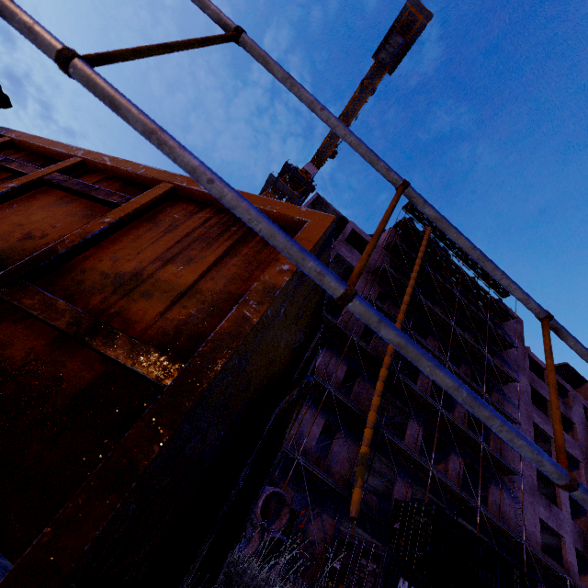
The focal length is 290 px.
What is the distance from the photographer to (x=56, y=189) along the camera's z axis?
1804 mm

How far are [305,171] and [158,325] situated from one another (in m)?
50.7

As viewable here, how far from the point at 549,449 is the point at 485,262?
41059mm

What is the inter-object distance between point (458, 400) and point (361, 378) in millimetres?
20710

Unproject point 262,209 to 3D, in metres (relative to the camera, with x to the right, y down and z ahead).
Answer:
(-0.17, -0.45, 1.56)

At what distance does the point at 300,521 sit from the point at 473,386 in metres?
15.9

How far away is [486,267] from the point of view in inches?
35.5

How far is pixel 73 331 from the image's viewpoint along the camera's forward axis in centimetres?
101

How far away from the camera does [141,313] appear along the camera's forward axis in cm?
114

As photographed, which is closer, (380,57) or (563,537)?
(563,537)

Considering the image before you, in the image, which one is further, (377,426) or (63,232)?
(377,426)

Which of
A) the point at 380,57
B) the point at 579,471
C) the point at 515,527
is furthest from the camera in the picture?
the point at 380,57

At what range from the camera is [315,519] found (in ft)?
48.6

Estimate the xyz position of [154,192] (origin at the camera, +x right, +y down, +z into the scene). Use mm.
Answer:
(-795, -580, 1679)

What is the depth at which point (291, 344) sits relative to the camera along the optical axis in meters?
1.56

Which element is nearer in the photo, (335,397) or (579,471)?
(335,397)

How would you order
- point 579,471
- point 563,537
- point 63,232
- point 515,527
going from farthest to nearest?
1. point 579,471
2. point 563,537
3. point 515,527
4. point 63,232

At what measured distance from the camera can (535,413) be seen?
27781 mm

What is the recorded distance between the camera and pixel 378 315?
21.8 inches

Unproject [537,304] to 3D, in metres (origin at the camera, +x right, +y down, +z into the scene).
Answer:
(0.76, 0.03, 0.92)

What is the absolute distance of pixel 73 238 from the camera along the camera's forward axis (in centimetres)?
137

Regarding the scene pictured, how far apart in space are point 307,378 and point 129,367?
3.64 feet

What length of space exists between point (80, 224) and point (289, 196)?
137ft
